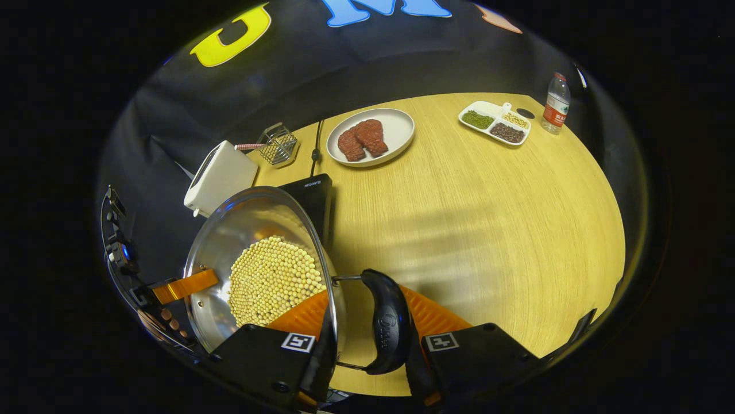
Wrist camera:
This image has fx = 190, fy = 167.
Between the surface at (353,181) and the surface at (491,283), how far is it? (Unit: inches) 12.4
which is deeper the surface at (296,288) or the surface at (385,76) surface at (385,76)
In terms of depth, which comes first from the camera: the surface at (461,218) or the surface at (353,181)? surface at (461,218)
From the camera, how far is the surface at (483,107)? (Unit: inches) 12.8
the surface at (339,175) further from lens than the surface at (491,283)
Yes or no? Yes
How distant is the surface at (385,76) from the surface at (339,175)? (Unit: inches) 14.4
Estimate, in the real 3D scene, the distance from the surface at (296,288) to the surface at (483,107). (Unit: inches) 22.0
